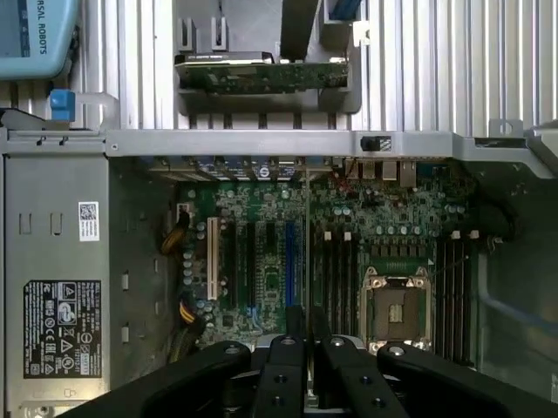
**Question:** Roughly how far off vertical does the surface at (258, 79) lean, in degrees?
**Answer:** About 3 degrees.

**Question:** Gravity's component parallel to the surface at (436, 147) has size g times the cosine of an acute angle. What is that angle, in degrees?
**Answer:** About 88 degrees.

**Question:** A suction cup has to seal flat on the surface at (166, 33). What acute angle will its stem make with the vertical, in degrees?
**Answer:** About 0 degrees.

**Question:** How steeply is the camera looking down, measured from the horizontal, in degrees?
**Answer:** About 88 degrees.

